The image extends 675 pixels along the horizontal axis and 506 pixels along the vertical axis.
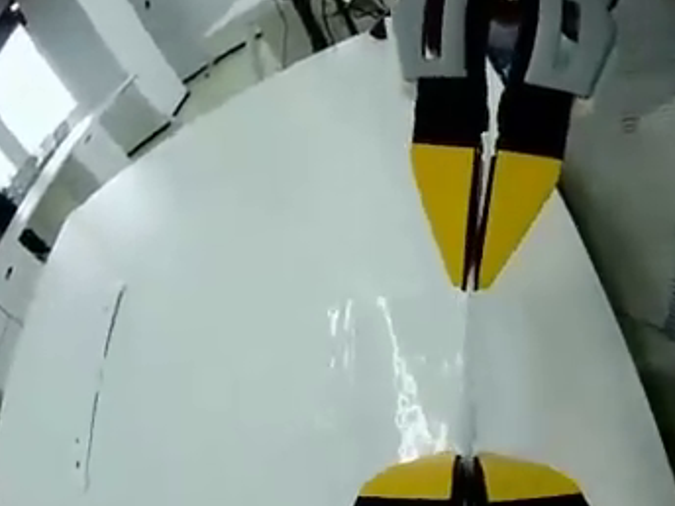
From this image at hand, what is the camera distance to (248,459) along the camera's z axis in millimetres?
299

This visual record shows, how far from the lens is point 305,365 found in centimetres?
32.2

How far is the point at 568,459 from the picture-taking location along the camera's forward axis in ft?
0.606

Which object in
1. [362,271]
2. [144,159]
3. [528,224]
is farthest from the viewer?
[144,159]

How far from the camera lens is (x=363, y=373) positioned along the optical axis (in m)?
0.290

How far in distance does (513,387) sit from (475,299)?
7.1 cm

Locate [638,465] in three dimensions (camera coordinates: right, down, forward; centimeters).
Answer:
(15.4, 11.9, 15.9)

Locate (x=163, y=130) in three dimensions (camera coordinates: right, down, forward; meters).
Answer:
(-1.803, -1.175, 3.788)

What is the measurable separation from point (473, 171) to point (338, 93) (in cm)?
49.2

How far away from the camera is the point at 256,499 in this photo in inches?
10.83

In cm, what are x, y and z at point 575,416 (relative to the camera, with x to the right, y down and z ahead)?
(13.1, 9.6, 19.6)

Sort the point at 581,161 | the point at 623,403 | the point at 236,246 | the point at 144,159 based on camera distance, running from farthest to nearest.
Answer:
the point at 144,159, the point at 236,246, the point at 581,161, the point at 623,403

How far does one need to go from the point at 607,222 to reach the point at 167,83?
4.550 m

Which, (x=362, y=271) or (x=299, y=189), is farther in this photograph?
(x=299, y=189)

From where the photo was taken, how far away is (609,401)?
0.622 ft

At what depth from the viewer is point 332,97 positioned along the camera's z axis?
585 mm

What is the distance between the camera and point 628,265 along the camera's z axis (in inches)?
9.28

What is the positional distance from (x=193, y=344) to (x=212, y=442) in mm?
115

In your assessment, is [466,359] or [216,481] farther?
[216,481]

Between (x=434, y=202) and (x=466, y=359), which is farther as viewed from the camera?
(x=466, y=359)

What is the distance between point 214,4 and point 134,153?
1.786m

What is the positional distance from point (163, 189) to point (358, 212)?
47.8cm

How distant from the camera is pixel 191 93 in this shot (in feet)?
13.876
